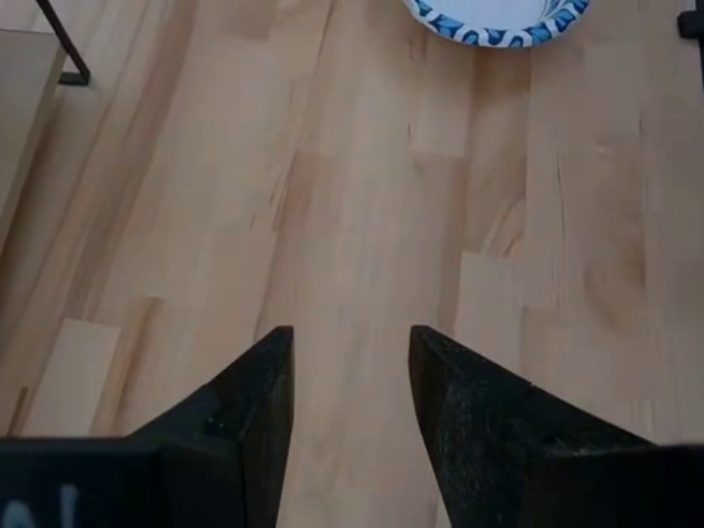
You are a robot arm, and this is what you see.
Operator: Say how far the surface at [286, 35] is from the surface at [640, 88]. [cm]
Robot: 31.4 centimetres
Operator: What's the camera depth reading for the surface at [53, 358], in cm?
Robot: 31.0 centimetres
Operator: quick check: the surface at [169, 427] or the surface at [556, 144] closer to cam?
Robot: The surface at [169, 427]
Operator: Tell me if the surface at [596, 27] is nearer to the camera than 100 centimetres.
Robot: Yes
